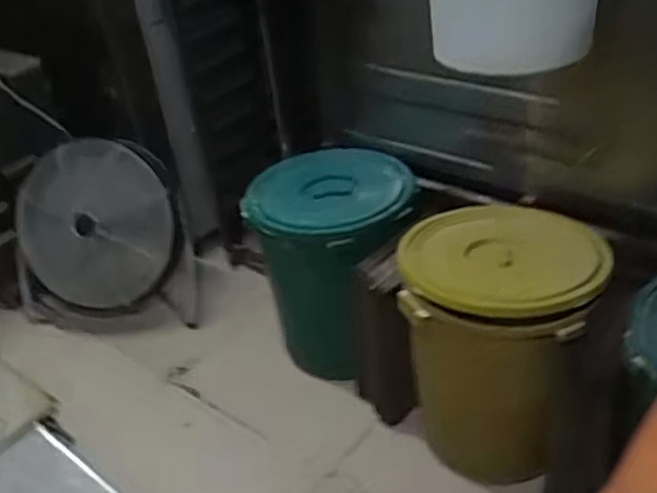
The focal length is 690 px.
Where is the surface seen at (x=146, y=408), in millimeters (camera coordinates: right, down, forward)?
(-507, 451, 1934)

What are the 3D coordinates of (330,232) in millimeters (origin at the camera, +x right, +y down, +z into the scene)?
(4, -35, 1711)

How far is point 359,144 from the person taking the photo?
207.6cm

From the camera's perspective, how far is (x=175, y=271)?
7.940ft

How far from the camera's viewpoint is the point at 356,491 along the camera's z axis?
66.84 inches

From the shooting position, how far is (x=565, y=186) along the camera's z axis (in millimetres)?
1774

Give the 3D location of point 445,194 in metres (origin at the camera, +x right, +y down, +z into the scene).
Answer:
(0.308, -0.137, 1.816)

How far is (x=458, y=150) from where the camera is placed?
71.51 inches

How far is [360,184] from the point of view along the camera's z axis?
184.7 cm

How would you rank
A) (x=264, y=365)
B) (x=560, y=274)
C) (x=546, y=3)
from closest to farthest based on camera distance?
(x=546, y=3)
(x=560, y=274)
(x=264, y=365)

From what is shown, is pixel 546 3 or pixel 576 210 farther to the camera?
pixel 576 210

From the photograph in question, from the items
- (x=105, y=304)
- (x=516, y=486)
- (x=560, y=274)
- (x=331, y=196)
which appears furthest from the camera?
(x=105, y=304)

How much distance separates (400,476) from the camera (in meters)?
1.72

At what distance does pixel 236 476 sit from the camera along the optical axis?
5.649 feet

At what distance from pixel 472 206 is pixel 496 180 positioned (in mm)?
119

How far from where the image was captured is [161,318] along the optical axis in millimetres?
2367

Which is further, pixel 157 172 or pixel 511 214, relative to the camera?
pixel 157 172

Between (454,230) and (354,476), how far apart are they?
0.66 meters

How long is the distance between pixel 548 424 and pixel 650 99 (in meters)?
0.84

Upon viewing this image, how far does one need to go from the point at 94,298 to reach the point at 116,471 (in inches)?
31.10

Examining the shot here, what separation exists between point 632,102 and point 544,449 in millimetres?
848

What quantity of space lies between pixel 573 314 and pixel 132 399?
1.23 m
